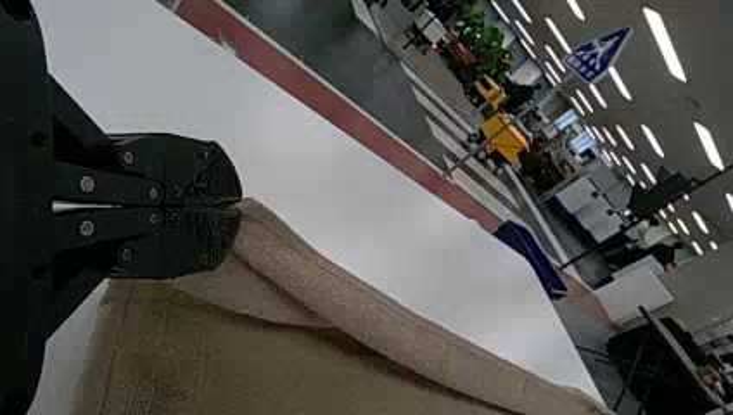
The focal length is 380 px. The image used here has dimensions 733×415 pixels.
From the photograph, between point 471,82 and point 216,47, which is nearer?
point 216,47

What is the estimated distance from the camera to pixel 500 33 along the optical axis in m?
7.194

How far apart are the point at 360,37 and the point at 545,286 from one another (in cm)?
452.9

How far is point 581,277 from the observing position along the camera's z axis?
6508 millimetres

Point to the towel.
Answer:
(346, 301)

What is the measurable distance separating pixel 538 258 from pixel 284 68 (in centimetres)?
226.9

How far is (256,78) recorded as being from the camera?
0.577m

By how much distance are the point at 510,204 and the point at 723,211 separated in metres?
3.243

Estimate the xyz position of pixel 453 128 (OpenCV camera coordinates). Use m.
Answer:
(1.463, -1.297, 6.296)

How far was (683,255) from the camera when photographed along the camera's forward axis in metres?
6.360

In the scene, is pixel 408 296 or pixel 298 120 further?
pixel 298 120

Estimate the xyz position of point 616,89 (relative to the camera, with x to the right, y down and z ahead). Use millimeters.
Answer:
(4293, -2012, 6380)

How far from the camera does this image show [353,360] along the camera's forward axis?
352mm

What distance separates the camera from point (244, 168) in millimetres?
424

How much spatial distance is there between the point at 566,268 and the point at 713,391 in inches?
117.54

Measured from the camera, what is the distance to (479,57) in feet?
24.240

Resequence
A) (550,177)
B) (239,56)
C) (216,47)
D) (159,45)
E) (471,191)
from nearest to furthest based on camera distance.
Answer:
(159,45), (216,47), (239,56), (471,191), (550,177)

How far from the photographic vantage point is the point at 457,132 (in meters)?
6.247
